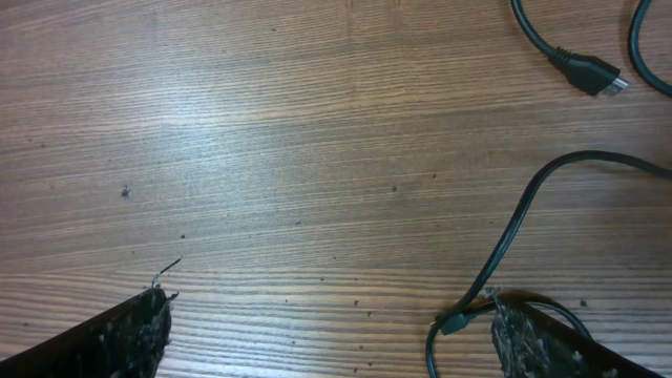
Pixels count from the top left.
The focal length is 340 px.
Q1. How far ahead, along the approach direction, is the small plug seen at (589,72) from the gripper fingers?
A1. Approx. 18.4 centimetres.

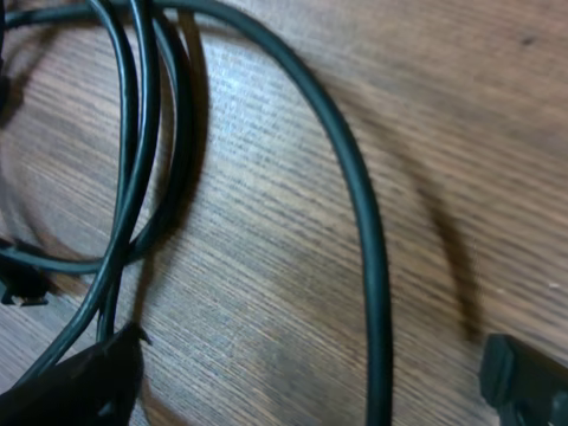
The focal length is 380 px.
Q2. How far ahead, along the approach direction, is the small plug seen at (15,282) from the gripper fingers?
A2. Approx. 4.9 centimetres.

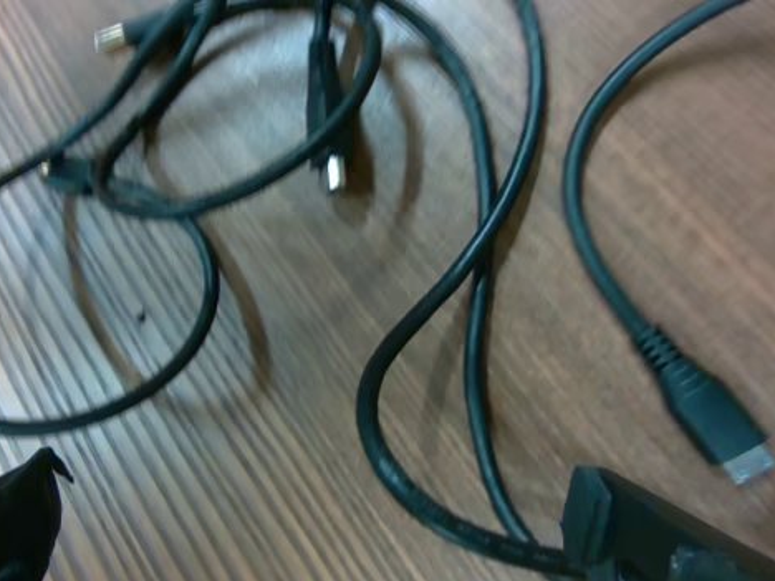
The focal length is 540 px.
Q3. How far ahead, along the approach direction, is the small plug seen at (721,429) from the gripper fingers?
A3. Approx. 4.0 centimetres.

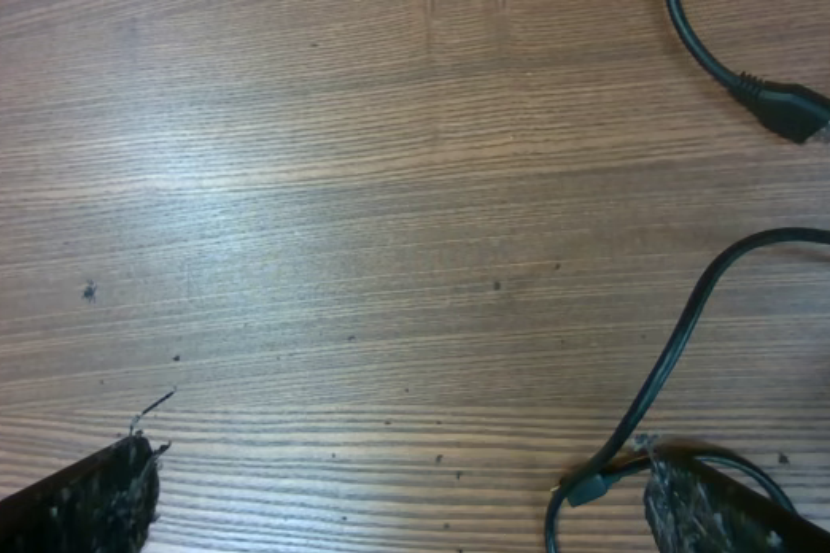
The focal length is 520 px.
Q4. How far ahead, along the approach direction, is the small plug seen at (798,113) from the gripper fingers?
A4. Approx. 18.3 centimetres.

